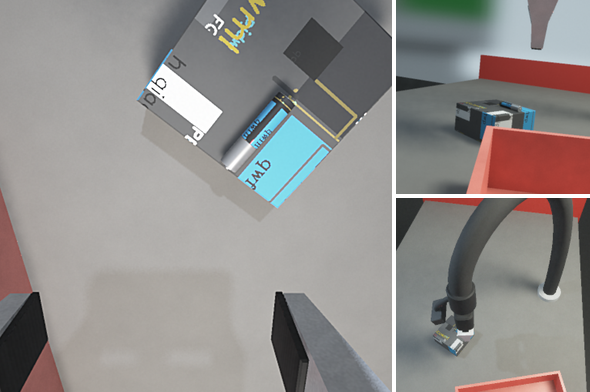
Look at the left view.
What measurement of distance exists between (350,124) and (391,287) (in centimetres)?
16.2

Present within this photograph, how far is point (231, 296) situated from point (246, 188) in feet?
0.304

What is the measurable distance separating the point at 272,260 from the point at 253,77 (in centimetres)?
14.6

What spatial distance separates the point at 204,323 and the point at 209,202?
10.9 centimetres

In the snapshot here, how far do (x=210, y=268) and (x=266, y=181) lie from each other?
104 mm

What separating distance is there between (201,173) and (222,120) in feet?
0.219

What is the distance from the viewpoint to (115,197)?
0.244 m

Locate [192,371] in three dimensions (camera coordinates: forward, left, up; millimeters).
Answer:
(303, 3, -156)

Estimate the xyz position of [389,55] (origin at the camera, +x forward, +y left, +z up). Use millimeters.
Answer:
(164, -93, 67)

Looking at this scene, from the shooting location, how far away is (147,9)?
202 millimetres

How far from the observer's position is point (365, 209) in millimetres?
246

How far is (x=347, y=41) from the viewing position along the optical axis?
0.162 m

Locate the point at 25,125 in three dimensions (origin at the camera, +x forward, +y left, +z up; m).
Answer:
(0.226, 0.114, 0.047)

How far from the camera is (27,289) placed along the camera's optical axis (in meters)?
0.266

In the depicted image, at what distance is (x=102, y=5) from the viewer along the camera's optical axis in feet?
0.660

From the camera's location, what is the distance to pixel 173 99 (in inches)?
6.77

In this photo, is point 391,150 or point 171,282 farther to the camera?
point 171,282

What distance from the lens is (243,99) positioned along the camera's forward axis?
172 mm

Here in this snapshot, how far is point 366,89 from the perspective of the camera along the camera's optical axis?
16.9cm
